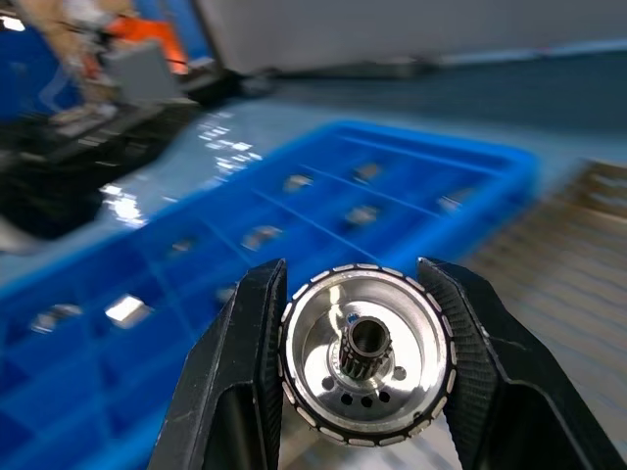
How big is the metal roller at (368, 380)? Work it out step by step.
Actual span ≈ 3.5 cm
Edges: (368, 264), (368, 446)
Apparent span = 446 - 264 = 182 px
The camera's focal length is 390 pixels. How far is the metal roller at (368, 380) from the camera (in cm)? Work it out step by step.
Depth = focal length * actual span / apparent span = 390 * 3.5 / 182 = 7.5 cm
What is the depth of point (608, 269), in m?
0.224
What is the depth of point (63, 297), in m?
0.294
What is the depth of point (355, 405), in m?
0.074
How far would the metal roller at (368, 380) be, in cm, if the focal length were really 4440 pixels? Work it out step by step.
Depth = focal length * actual span / apparent span = 4440 * 3.5 / 182 = 85.4 cm
